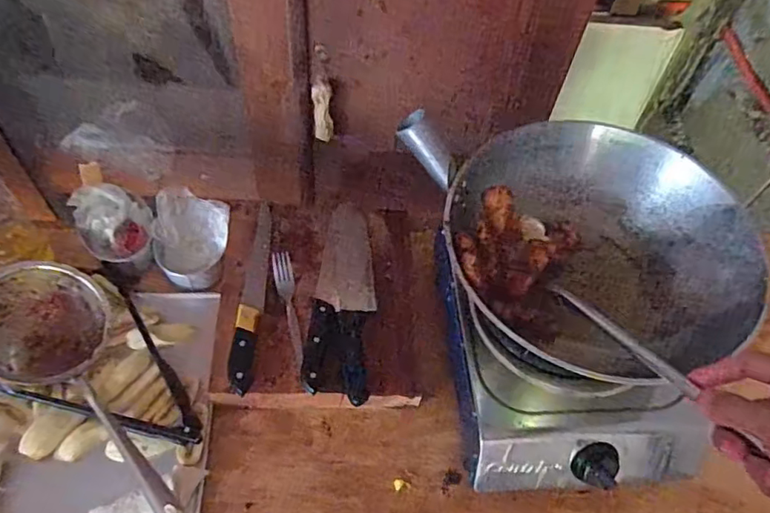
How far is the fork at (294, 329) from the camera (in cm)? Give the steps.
Edges: (279, 249), (299, 374)
Actual span: about 16.3 cm
Apparent span = sqrt((299 - 279)^2 + (374 - 249)^2) = 127 px
Focal length: about 540 px
Depth = focal length * actual span / apparent span = 540 * 16.3 / 127 = 69.3 cm
